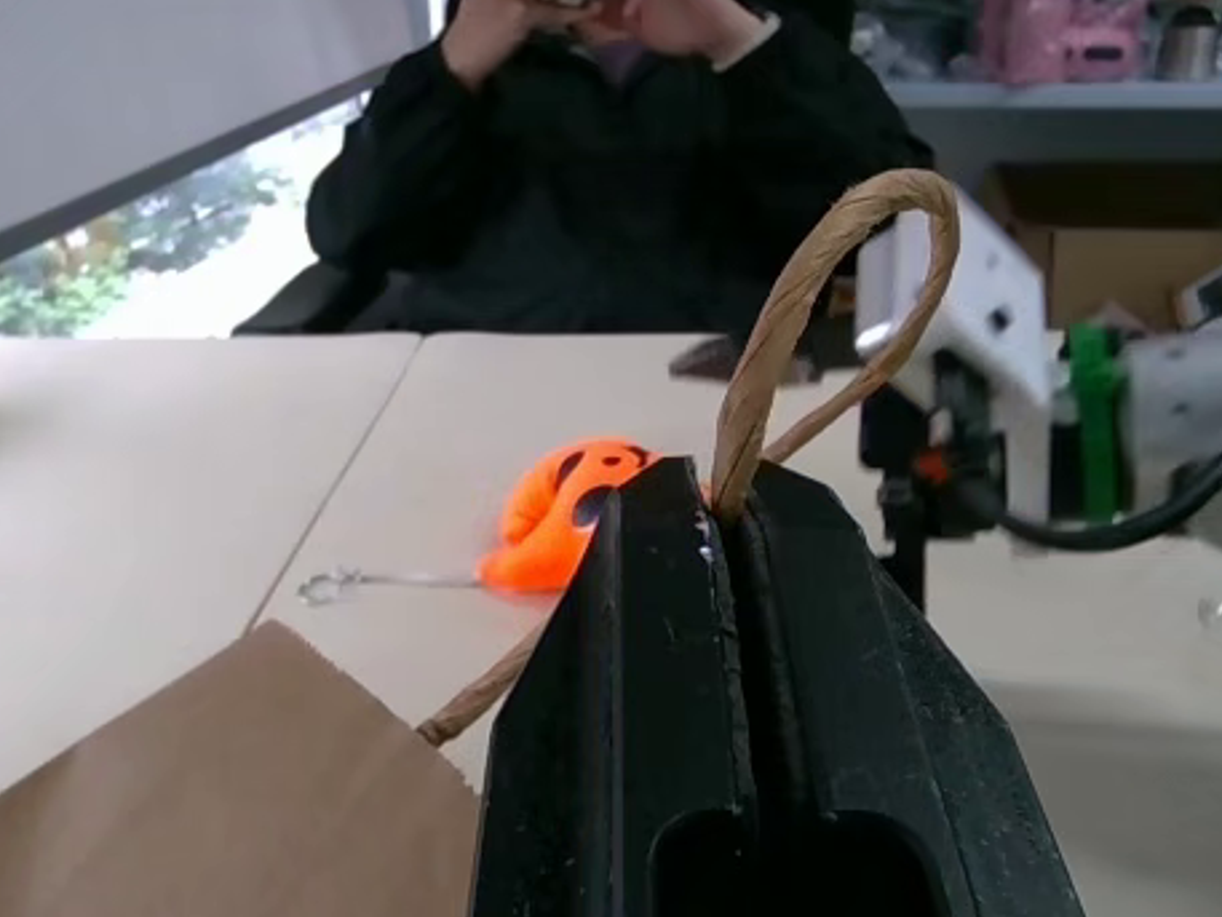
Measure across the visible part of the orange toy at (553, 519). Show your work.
Real size ≈ 7.5 cm
Edges: (504, 591), (609, 440)
Apparent size = √((609 - 504)² + (591 - 440)²) = 184 px
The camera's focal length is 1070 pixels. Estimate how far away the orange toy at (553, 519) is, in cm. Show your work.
Distance from the camera = focal length × real size / apparent size = 1070 × 7.5 / 184 = 43.6 cm
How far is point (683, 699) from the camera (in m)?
0.065
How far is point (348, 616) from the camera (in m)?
0.417
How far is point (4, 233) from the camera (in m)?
1.029
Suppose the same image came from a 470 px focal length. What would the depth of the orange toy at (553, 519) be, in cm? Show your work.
Distance from the camera = focal length × real size / apparent size = 470 × 7.5 / 184 = 19.2 cm
